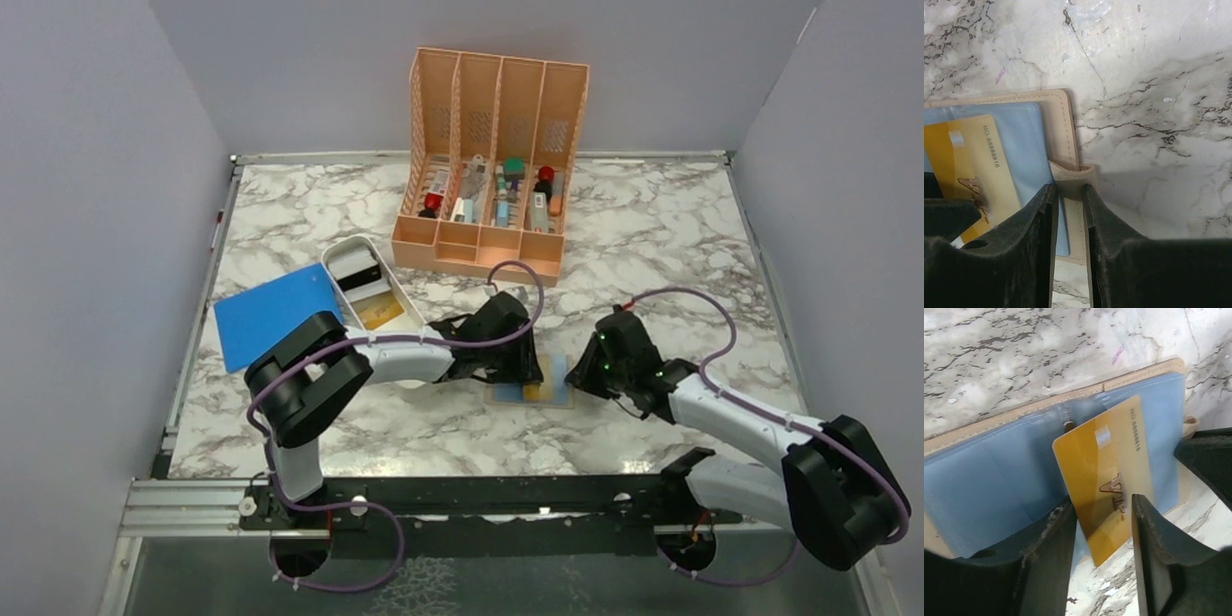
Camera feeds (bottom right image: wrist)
Q: I want to know how far the gold-yellow credit card near [1104, 458] is from the camera.
Options: 0.093 m | 0.142 m | 0.218 m | 0.334 m
A: 0.142 m
